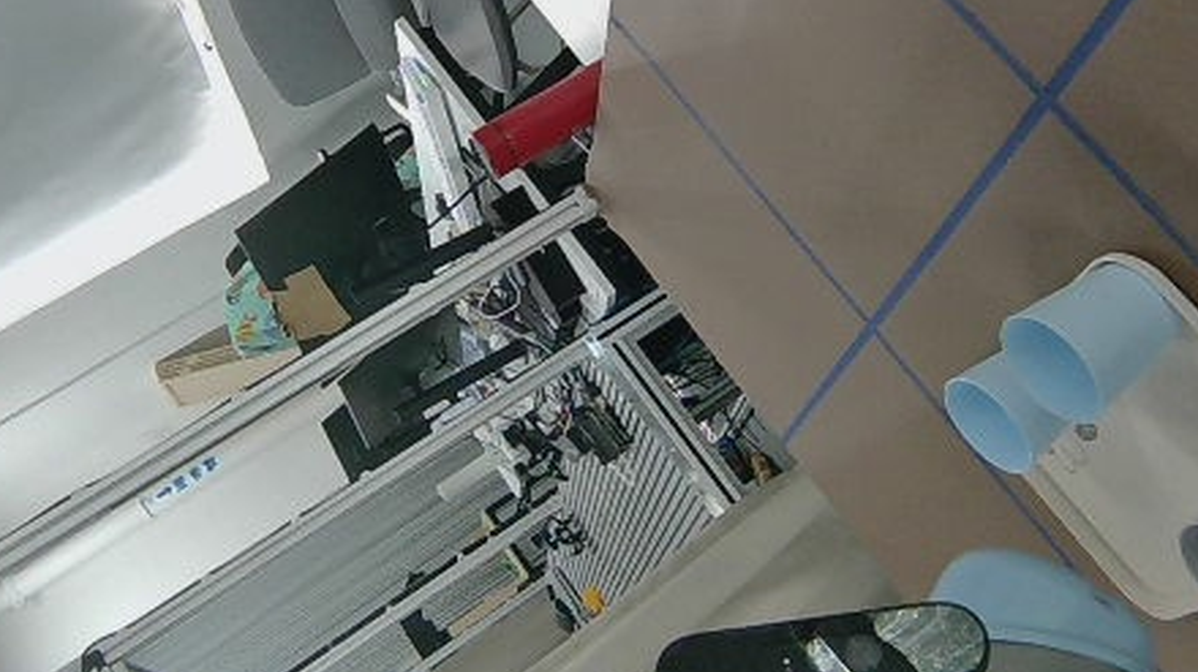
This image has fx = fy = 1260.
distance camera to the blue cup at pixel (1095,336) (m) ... 0.728
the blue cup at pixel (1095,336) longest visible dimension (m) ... 0.098
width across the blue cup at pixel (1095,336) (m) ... 0.068
